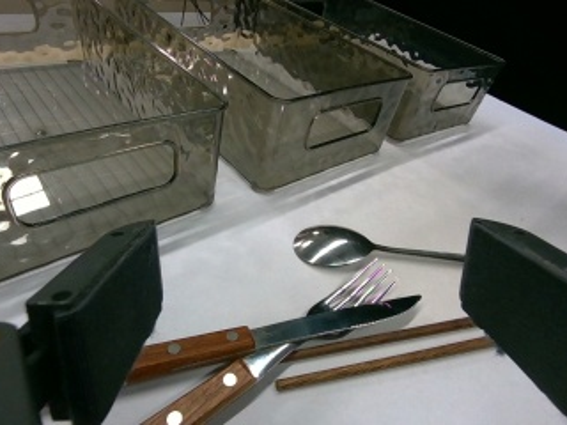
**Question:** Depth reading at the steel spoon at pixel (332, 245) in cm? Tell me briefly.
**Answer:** About 25.9 cm.

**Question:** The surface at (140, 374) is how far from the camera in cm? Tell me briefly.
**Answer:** Close to 16.3 cm.

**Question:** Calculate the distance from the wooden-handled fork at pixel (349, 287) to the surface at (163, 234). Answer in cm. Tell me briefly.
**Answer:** The distance is about 12.0 cm.

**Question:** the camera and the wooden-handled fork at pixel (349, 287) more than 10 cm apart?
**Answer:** Yep

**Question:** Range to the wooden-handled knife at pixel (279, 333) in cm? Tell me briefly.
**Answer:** Looks like 19.0 cm.

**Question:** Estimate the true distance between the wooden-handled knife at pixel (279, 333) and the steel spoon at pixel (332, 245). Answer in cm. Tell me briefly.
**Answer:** ~8.6 cm

